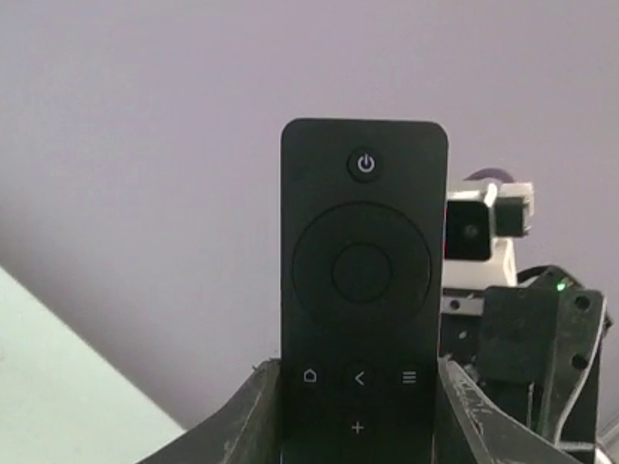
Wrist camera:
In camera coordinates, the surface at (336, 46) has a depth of 0.74 meters.
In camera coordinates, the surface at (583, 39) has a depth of 0.72 meters.
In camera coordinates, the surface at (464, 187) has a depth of 0.33 meters.
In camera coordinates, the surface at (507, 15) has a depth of 0.72 meters.
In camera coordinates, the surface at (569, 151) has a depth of 0.74 meters.
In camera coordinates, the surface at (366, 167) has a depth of 0.13 meters.
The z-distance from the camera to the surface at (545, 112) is 0.73 meters.
